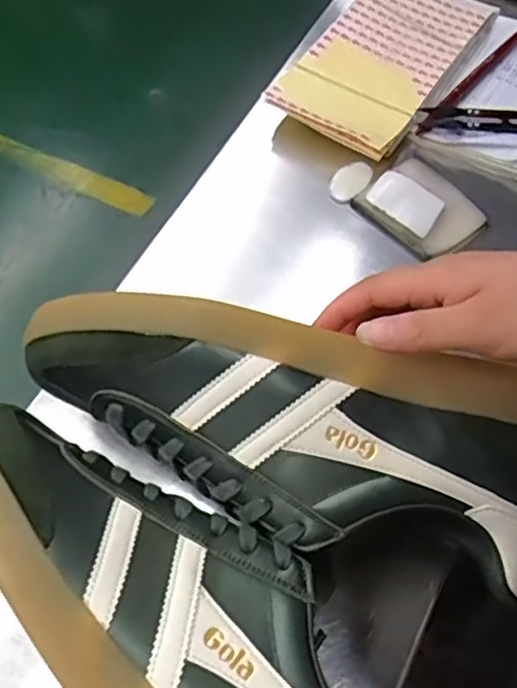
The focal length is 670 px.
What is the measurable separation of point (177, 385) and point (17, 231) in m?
0.267

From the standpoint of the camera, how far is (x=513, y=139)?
1.532 ft

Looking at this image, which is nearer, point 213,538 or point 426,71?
point 213,538

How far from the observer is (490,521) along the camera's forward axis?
300mm

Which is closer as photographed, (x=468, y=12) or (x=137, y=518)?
(x=137, y=518)

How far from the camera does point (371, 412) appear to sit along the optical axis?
1.031ft

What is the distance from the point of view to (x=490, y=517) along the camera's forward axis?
30.0 centimetres

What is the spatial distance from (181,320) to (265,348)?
42 mm

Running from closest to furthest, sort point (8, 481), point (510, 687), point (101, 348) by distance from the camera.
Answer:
point (8, 481) < point (101, 348) < point (510, 687)

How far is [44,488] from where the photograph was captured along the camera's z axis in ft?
1.007

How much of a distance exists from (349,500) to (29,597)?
0.139 metres

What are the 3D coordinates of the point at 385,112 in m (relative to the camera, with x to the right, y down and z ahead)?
(0.095, -0.171, 0.490)

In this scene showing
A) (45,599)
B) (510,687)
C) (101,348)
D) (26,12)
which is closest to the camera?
(45,599)

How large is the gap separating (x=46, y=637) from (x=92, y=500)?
0.063 metres

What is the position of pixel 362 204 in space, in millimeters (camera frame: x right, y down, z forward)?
(74, -98, 468)

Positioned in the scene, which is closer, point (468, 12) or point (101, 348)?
point (101, 348)

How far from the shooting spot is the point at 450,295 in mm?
298

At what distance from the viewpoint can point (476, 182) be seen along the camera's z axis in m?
0.473

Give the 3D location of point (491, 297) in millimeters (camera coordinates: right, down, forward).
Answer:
(103, -20, 286)

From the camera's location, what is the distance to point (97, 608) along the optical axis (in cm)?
27.6

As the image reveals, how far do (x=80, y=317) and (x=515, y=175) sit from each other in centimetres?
31.9

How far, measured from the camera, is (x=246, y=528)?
1.035 feet
